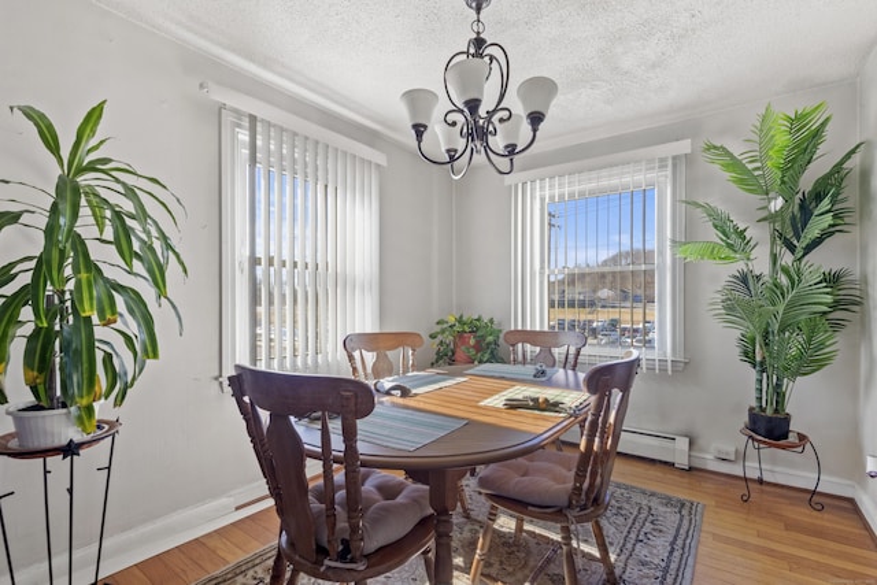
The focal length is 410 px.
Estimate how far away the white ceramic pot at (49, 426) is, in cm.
128.2
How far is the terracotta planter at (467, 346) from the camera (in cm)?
332.8
